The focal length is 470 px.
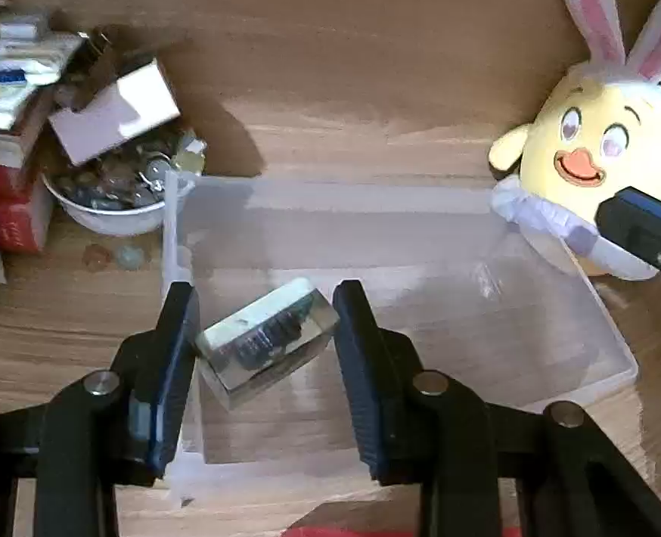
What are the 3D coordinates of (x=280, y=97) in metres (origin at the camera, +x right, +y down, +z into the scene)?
(-0.036, -0.129, 0.333)

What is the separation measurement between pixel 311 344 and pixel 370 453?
0.049 m

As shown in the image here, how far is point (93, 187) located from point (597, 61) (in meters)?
0.406

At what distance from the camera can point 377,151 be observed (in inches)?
15.71

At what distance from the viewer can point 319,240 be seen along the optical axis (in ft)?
0.997

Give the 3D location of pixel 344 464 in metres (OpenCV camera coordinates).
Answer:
(0.007, 0.076, 0.169)

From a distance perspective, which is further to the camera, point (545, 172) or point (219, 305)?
point (545, 172)

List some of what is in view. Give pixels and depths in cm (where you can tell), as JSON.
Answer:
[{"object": "small white box", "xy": [117, 110], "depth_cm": 22.9}, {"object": "clear rectangular block", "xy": [266, 349]}, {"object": "bench", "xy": [344, 113], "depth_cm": 36.1}, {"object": "clear plastic bin", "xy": [556, 318]}]

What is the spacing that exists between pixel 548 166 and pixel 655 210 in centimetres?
20.2

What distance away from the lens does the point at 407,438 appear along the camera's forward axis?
0.249ft

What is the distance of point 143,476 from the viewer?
0.068 m

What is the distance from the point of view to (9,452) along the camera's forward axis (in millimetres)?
62

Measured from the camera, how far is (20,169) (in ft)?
0.697

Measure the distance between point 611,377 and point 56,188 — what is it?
0.343m

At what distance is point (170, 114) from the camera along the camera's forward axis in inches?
9.52

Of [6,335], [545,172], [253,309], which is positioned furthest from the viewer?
[545,172]

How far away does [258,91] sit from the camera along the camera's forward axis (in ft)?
1.061

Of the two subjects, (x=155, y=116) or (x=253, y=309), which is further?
(x=155, y=116)
